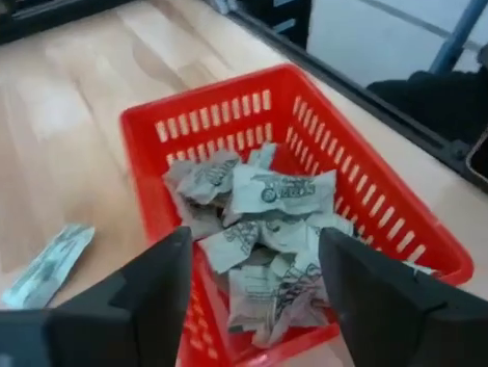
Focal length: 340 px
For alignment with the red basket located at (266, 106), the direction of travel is right.
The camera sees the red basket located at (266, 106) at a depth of twenty-two centimetres.
